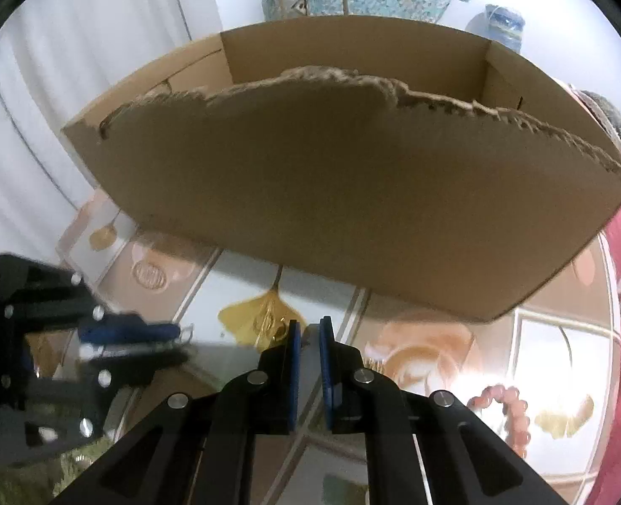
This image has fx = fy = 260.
| the open cardboard box near (352, 197) depth from viewpoint | 3 in. |
| the point at (349, 223) range from camera | 4 in. |
| lens-to-point at (191, 60) distance | 7 in. |
| the point at (185, 266) vs the point at (336, 378) depth delta | 3 in. |
| the point at (495, 302) observed depth | 4 in. |
| which nearer the point at (216, 370) or the point at (444, 69) | The point at (216, 370). |
| point-to-point distance the point at (495, 302)–the open cardboard box near (352, 197) | 3 in. |
| range the point at (336, 378) to the point at (349, 223) | 2 in. |
